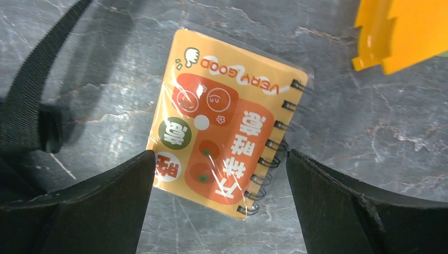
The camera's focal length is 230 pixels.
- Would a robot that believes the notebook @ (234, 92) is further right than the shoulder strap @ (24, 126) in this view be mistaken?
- no
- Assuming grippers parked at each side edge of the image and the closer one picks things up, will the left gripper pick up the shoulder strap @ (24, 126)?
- yes
